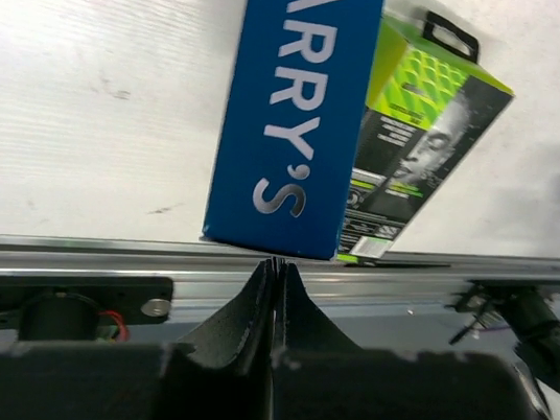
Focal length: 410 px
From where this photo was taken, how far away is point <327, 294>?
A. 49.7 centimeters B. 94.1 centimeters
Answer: A
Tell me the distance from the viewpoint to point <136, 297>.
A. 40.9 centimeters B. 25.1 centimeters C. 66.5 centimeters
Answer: A
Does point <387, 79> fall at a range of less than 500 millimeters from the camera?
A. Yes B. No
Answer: A
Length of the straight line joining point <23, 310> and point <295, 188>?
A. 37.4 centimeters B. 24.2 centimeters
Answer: A
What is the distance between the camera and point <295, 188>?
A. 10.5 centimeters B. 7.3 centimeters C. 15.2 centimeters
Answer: A
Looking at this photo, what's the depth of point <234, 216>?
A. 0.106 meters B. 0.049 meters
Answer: A
